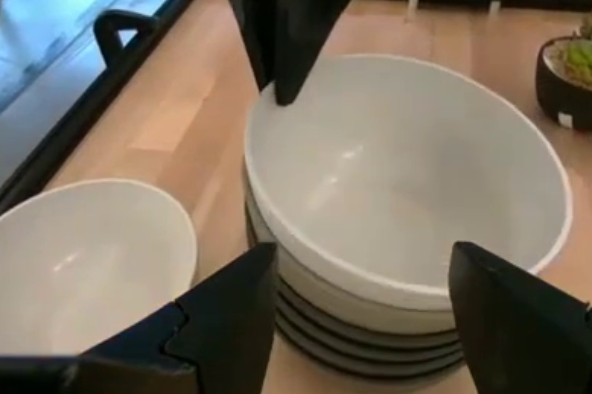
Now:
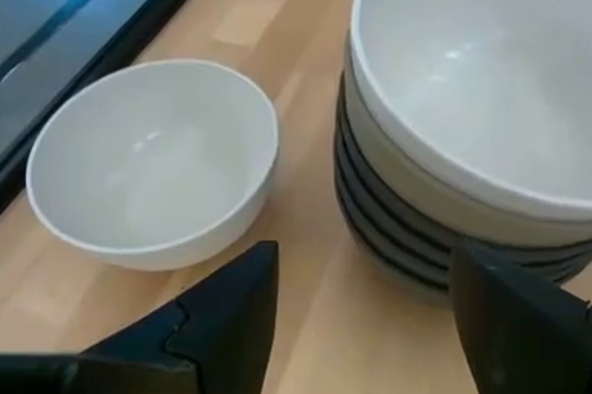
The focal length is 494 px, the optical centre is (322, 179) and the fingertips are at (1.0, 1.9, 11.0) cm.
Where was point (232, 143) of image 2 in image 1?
[153, 258]
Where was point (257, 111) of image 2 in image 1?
[175, 226]
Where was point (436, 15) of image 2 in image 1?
[331, 125]
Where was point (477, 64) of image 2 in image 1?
[369, 161]
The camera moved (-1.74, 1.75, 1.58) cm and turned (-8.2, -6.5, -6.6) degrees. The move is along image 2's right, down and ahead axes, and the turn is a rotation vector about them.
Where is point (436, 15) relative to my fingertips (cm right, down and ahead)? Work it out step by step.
In image 1: (331, 125)
Lens distortion: small
With the camera's turn undone = (331, 125) rotated by (8.2, 6.5, 6.6) degrees = (399, 56)
Disparity in y = 56 - 15 = 41 px
Pixels from centre = 56 - 179 = -123 px
Depth = (focal length · move down - pixels from centre · move ahead) / disparity = (494 · 1.75 - (-123) · 1.58) / 41 = (864.5 - (-194.34)) / 41 = 1058.84 / 41 = 25.8 cm
Right of the camera = (x - centre x) · depth / focal length = (436 - 322) · 25.8 / 494 = 6.0 cm
Down from the camera = (y - centre y) · depth / focal length = (15 - 179) · 25.8 / 494 = -8.6 cm
From the fingertips = (right, down, depth) - fingertips = (6.0, -8.6, 25.8) - (1.0, 1.9, 11.0) = (5.0, -10.5, 14.8) cm
Is that point where the fingertips would close? no
